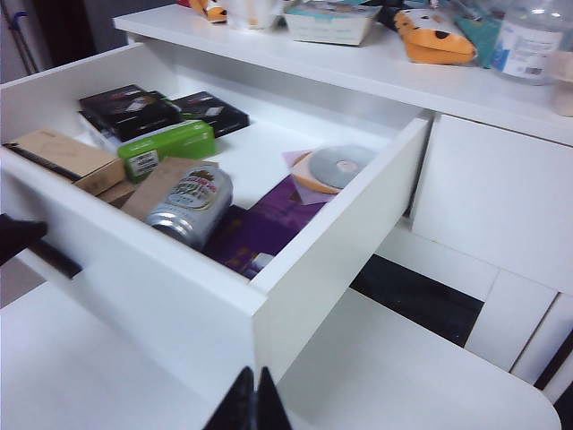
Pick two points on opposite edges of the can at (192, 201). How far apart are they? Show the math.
Real size ≈ 6.2 cm
Edge pixels: (172, 189), (219, 219)
Size in the image = √((219 − 172)² + (219 − 189)²) = 56 px
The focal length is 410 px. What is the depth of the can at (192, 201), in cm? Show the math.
Distance = focal length × real size ÷ size in the image = 410 × 6.2 ÷ 56 = 45.4 cm
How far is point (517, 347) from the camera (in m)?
0.600
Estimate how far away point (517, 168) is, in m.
0.466
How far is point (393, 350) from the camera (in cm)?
58.3
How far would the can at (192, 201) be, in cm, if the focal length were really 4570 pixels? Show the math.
Distance = focal length × real size ÷ size in the image = 4570 × 6.2 ÷ 56 = 506.0 cm
